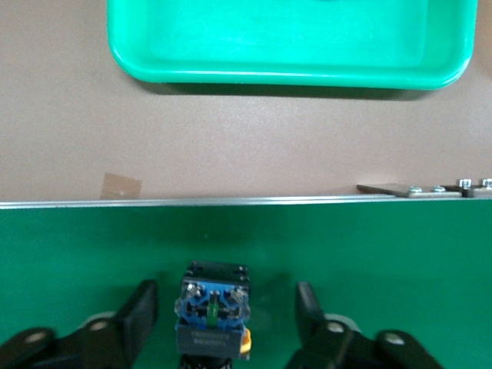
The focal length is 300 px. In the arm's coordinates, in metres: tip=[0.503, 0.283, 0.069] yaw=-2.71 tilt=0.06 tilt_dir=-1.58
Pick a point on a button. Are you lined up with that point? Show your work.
Button: pixel (213, 304)
Spot straight below the gripper: (228, 294)
Offset right in the image ≈ -0.006 m
Offset up in the image ≈ 0.008 m (measured in the arm's xy plane; from this camera angle, the point appears below the landing spot)
Image right, in the arm's axes = (cos(yaw), sin(yaw)) = (cos(-2.71), sin(-2.71)) = (-0.908, -0.418)
Image up, in the arm's axes = (-sin(yaw), cos(yaw)) = (0.418, -0.908)
Move = offset right × image right + offset up × image up = -0.006 × (-0.908, -0.418) + 0.008 × (0.418, -0.908) = (0.009, -0.005) m
Target = tip + move = (0.503, 0.283) + (0.009, -0.005) = (0.512, 0.278) m
Distance to move = √(0.009² + (-0.005)²) = 0.010 m
Lined up (within 0.02 m)? 0.010 < 0.02, so yes
